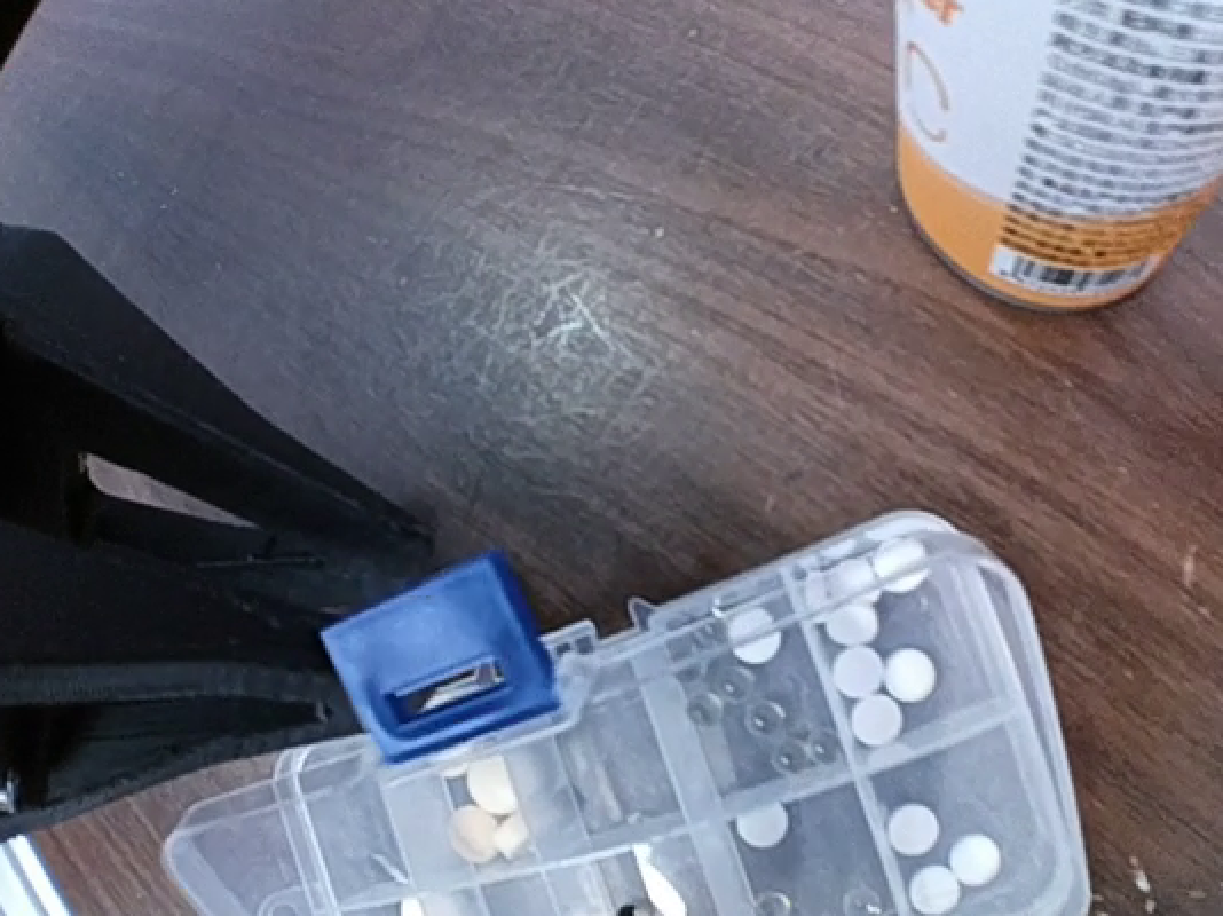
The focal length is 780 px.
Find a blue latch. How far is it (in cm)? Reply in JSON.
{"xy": [445, 665], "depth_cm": 8.5}
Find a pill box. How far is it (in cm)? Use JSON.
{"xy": [706, 786], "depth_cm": 12.2}
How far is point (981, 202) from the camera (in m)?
0.09
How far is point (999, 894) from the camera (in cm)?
10.1
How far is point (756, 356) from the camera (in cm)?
13.2
